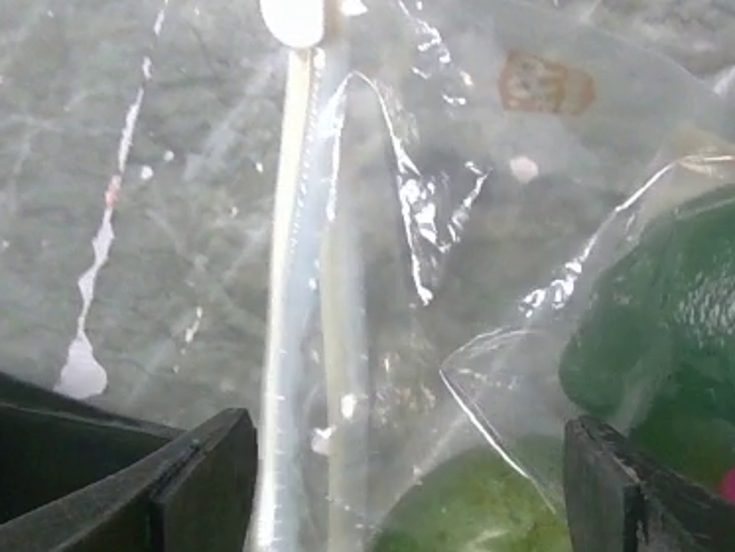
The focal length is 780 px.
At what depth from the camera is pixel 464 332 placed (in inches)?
8.33

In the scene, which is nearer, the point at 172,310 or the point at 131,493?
the point at 131,493

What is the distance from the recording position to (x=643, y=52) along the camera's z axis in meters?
0.203

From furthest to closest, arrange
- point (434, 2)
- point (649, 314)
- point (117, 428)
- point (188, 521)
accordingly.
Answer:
1. point (434, 2)
2. point (117, 428)
3. point (649, 314)
4. point (188, 521)

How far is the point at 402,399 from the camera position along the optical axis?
21.5 centimetres

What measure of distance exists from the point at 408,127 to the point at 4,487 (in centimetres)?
13.8

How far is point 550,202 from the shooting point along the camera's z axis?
0.207 meters

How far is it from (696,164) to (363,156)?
90 mm

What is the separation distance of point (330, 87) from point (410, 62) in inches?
0.95

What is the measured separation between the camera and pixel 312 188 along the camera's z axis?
0.740 ft

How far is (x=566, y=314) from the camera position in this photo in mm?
202

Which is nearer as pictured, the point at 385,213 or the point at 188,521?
the point at 188,521

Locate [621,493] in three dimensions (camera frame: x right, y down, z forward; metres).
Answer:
(0.034, 0.029, 0.100)

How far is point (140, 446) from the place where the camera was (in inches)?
7.76

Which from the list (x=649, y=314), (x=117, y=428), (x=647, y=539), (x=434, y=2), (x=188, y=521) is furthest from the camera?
(x=434, y=2)

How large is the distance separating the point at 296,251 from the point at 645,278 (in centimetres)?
10.2

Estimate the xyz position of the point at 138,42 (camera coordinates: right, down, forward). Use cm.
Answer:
(-6.7, -6.9, 24.2)

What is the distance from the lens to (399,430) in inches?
8.46

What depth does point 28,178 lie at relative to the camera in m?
0.250

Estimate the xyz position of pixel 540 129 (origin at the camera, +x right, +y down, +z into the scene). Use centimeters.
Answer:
(4.7, -4.0, 20.9)

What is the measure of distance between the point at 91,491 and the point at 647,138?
0.161 m

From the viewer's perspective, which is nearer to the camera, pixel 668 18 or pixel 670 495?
pixel 670 495

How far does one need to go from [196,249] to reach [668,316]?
0.452ft
